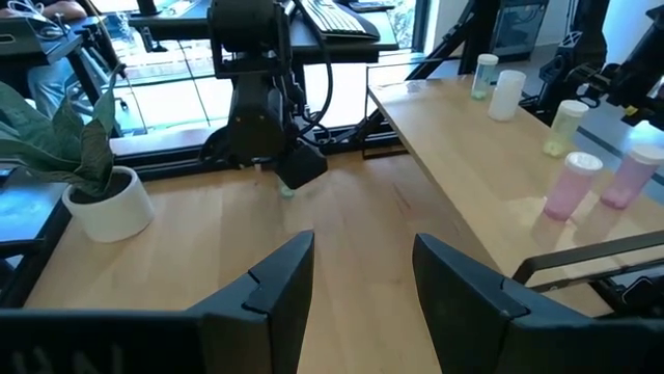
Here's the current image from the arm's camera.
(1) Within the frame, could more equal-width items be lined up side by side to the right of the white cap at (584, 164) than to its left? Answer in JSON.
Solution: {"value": "no"}
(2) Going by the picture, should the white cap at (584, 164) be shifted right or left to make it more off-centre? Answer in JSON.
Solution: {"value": "right"}
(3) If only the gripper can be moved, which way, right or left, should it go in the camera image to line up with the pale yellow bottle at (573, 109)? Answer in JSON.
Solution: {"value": "right"}
